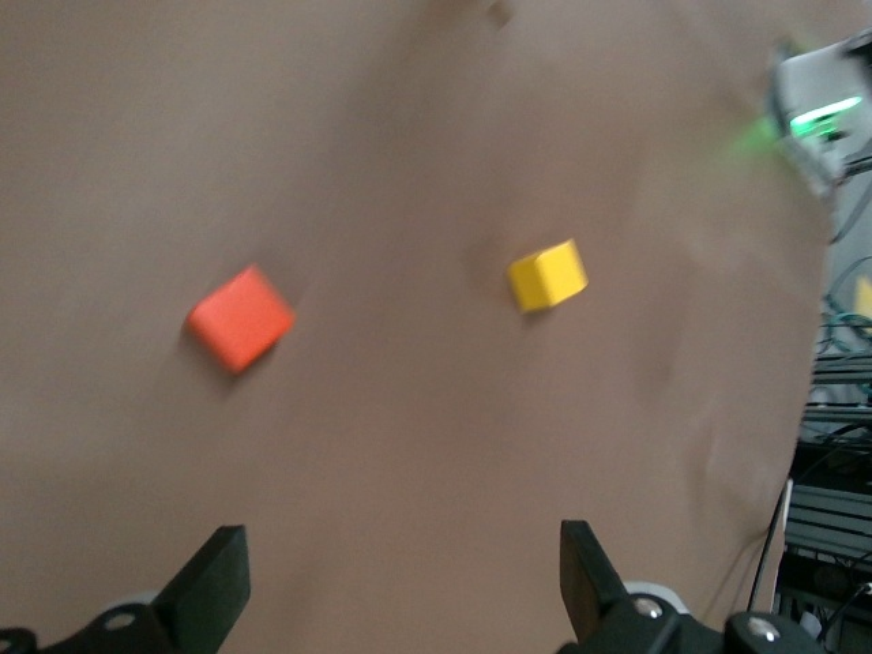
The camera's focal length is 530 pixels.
<question>would 5 in of forward travel leave the gripper short of the red block</question>
<answer>Yep</answer>
<question>Say whether the arm needs to shift left or right to align with the yellow cube seen at (x=549, y=275).</question>
<answer>Right, I think.</answer>
<question>Need to align with the red block: what's my horizontal and vertical correction in inches?</question>
<answer>It needs 5.0 in left and 2.1 in up.</answer>
<question>Up or down from the gripper's aim in the wrist cam: how far to the yellow cube seen at (x=549, y=275) in inches?</question>
<answer>Offset is 3.4 in up.</answer>
<question>How far ahead, along the approach direction, is the yellow cube seen at (x=549, y=275) from the gripper fingers in inches?</question>
<answer>Close to 14.1 in.</answer>
